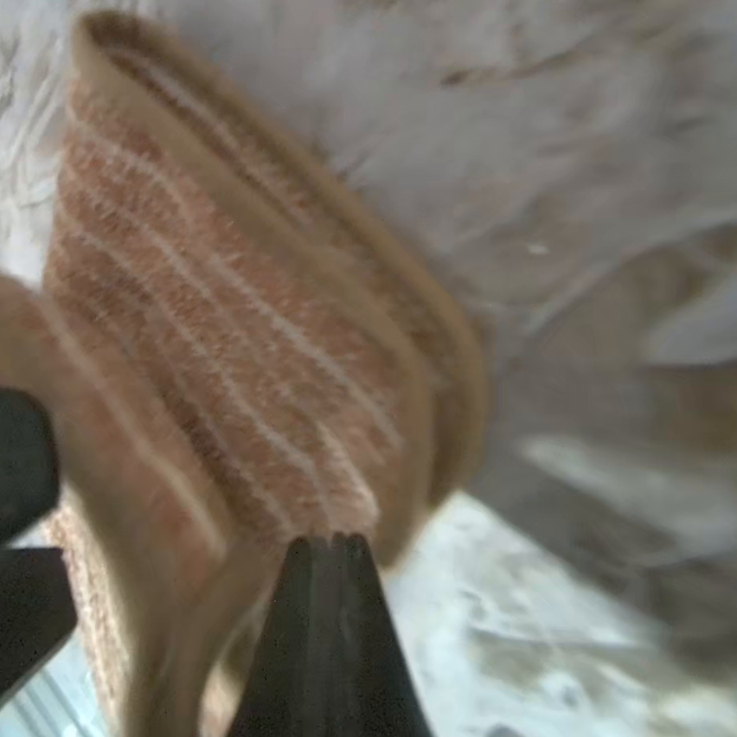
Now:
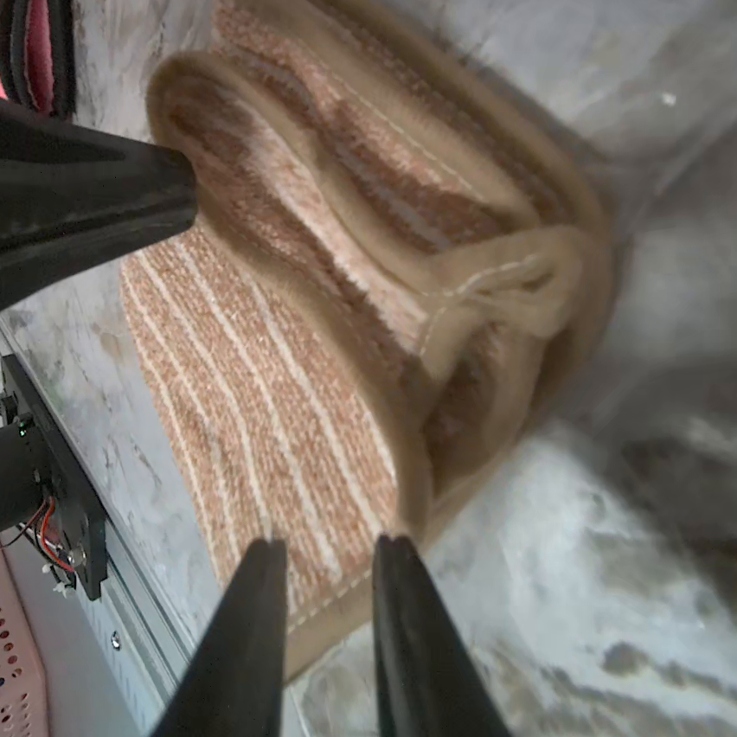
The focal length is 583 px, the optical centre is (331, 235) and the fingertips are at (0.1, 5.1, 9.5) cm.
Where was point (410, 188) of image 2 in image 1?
[292, 308]
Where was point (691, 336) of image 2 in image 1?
[557, 465]
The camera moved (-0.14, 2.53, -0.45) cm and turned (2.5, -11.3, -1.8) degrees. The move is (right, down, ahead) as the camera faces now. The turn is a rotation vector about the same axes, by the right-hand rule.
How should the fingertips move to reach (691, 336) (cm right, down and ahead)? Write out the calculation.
In image 1: (557, 465)
Lens distortion: small
Corrected for the turn = (557, 465) rotated by (-2.5, 11.3, 1.8) degrees = (700, 531)
Parallax in y = 531 - 336 = 195 px
Pixels from centre = 531 - 235 = 296 px
Depth = (focal length * move down - pixels from centre * move ahead) / parallax = (583 * 2.53 - 296 * (-0.45)) / 195 = (1474.99 - (-133.2)) / 195 = 1608.19 / 195 = 8.2 cm
Right of the camera = (x - centre x) * depth / focal length = (691 - 331) * 8.2 / 583 = 5.1 cm
Down from the camera = (y - centre y) * depth / focal length = (336 - 235) * 8.2 / 583 = 1.4 cm
Offset = (right, down, depth) - fingertips = (5.1, 1.4, 8.2) - (0.1, 5.1, 9.5) = (5.0, -3.7, -1.3) cm
Between the fingers? no
